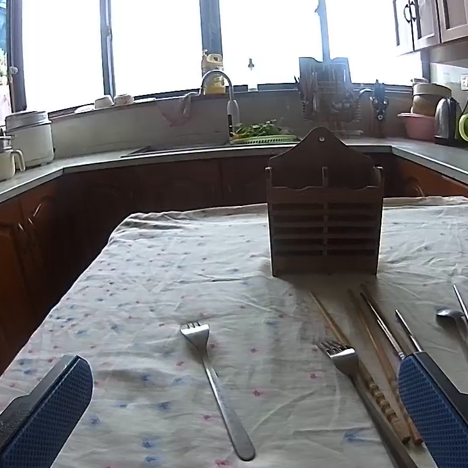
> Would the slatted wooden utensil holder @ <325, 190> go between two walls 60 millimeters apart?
Nope.
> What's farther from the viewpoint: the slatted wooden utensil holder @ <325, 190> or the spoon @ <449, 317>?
That's the slatted wooden utensil holder.
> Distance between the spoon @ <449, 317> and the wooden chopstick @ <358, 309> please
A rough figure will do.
Estimated: 103 millimeters.
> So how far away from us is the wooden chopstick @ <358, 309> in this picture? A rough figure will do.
390 millimeters, roughly.
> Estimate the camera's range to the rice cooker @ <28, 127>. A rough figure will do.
I'd estimate 1612 millimeters.
